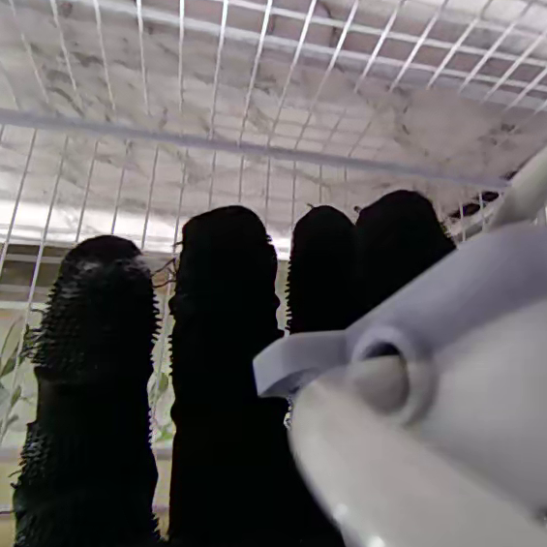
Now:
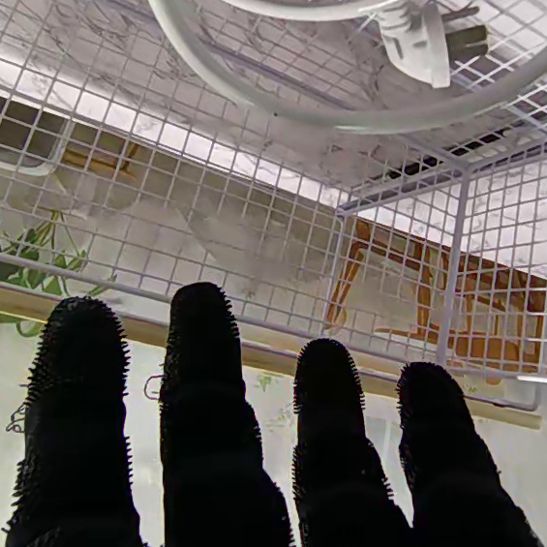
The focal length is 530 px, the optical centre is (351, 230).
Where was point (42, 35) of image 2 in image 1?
[59, 181]
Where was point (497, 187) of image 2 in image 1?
out of view
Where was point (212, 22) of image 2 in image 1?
[209, 118]
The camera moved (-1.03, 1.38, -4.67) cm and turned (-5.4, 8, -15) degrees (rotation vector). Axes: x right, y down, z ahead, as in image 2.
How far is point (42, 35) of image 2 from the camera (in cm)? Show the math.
Same point in image 1: (59, 181)
Lens distortion: small
Without the rotation = (59, 181) rotated by (5.4, -8, 15) degrees = (-20, 30)
Disparity in x = -20 - 42 = -62 px
Pixels from centre = -20 - 351 = -371 px
Depth = (focal length · move right - pixels from centre · move ahead) / disparity = (530 · (-1.03) - (-371) · (-4.67)) / (-62) = (-545.9 - 1732.57) / (-62) = -2278.47 / (-62) = 36.7 cm
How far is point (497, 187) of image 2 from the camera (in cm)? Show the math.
Same point in image 1: out of view, so can't triangulate
Estimated depth ≈ 44.6 cm
